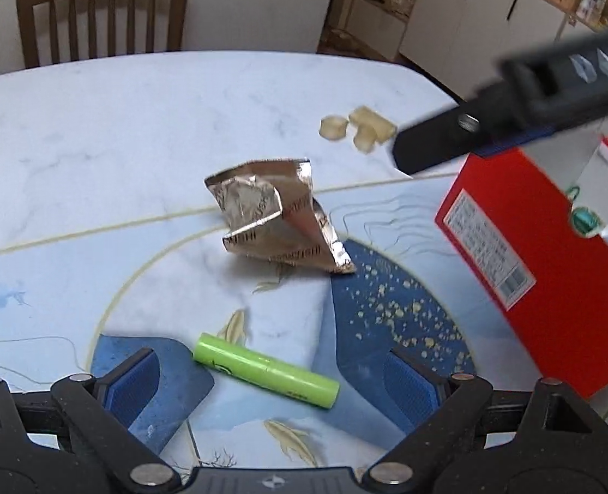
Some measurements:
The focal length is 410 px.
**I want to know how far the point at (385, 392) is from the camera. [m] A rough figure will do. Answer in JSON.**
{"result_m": 0.23}

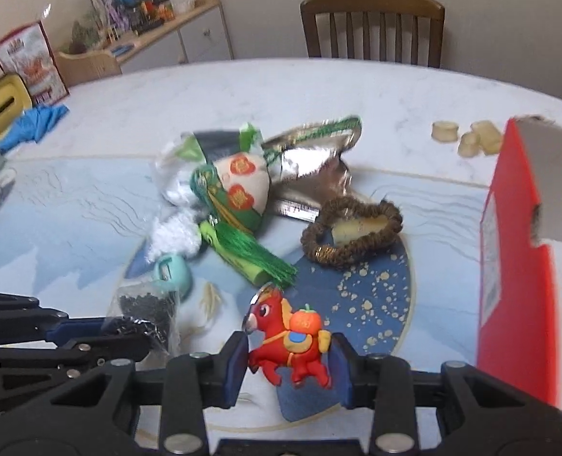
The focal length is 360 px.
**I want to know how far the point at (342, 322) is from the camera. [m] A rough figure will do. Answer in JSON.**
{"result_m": 0.24}

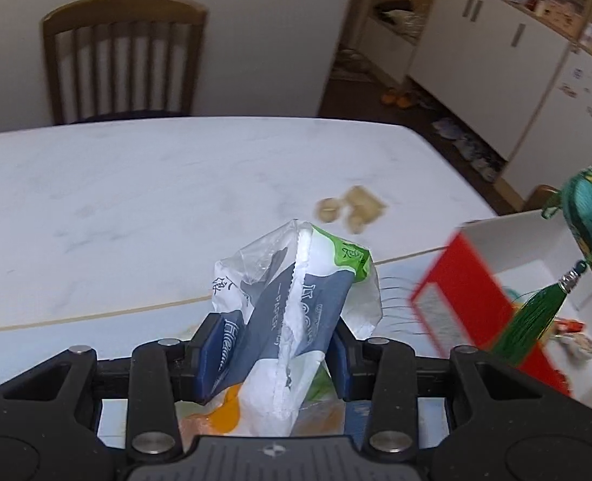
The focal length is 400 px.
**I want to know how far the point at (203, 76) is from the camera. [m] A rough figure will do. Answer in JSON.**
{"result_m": 1.19}

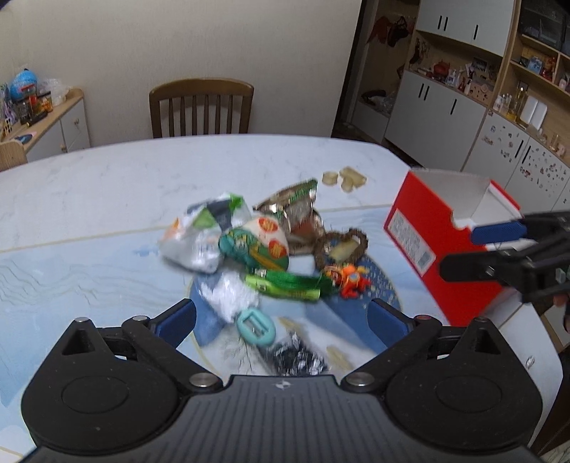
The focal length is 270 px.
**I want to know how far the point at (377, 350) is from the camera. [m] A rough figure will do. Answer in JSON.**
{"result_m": 0.25}

